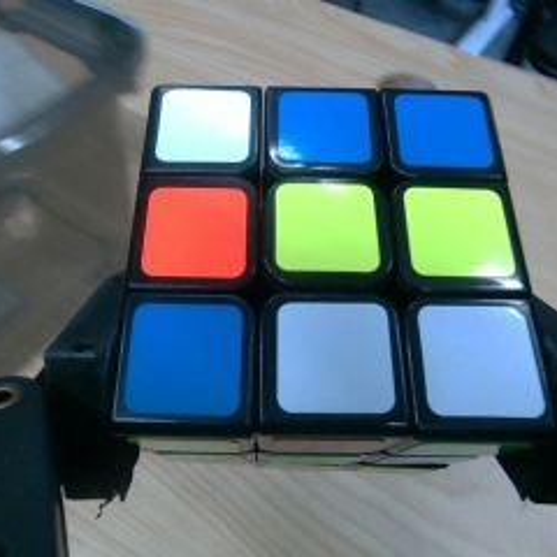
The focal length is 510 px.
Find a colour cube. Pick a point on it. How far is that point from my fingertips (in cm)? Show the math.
Where the fingertips would meet: pixel (294, 317), depth ≈ 11.2 cm
Colour cube: pixel (328, 342), depth ≈ 7.2 cm
Forward = object depth − fingertip depth = 7.2 − 11.2 = -4.0 cm
Right of the fingertips ≈ 0.2 cm
Down from the fingertips ≈ 0.1 cm
Straight-line distance = √(forward² + right² + down²) = √((-4.0)² + 0.2² + 0.1²) = 4.0 cm
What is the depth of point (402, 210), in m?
0.081
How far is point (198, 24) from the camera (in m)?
0.457
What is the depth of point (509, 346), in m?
0.072
